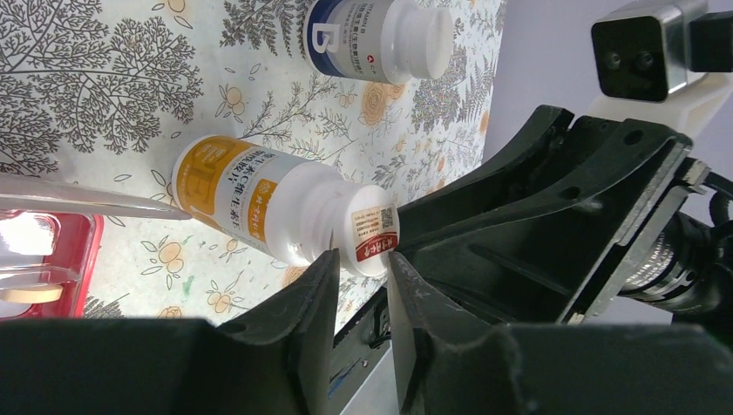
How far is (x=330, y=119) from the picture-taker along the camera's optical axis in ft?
0.96

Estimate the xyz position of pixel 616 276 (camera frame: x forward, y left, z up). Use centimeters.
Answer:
(16.6, -11.2, -3.1)

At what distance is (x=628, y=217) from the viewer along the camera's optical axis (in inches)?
6.02

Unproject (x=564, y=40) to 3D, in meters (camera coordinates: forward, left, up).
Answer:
(0.585, -0.311, 0.262)

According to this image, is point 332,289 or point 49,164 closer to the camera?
point 332,289

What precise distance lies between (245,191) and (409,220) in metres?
0.08

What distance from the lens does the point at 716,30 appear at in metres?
0.16

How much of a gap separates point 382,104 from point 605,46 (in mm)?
195

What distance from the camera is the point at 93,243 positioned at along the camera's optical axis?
6.10 inches

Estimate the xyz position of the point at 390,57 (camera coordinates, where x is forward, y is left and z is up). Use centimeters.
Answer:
(21.7, -1.4, 8.7)

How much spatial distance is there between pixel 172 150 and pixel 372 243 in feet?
0.39

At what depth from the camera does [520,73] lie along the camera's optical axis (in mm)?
639

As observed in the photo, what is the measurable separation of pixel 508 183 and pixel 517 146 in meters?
0.02

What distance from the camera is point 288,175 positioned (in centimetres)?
15.8

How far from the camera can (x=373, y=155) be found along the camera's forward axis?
0.36m

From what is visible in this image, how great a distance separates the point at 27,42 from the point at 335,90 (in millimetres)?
185

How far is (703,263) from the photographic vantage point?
0.19 metres

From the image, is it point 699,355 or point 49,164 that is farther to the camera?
point 49,164

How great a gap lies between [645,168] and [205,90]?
210 millimetres

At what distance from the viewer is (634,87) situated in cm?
18.7

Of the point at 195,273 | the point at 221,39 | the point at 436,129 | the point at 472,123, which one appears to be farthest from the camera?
the point at 472,123

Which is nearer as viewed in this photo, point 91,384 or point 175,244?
point 91,384

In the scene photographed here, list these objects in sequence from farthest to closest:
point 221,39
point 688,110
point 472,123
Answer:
1. point 472,123
2. point 221,39
3. point 688,110
